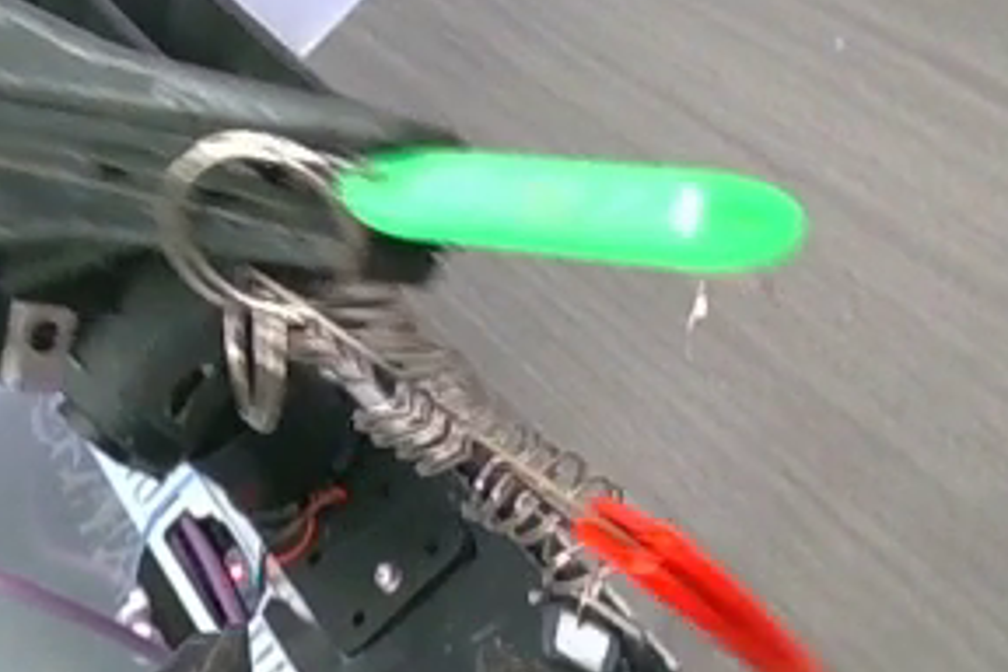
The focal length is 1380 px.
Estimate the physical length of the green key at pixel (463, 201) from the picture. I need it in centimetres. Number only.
5.0
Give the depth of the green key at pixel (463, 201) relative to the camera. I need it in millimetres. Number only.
143
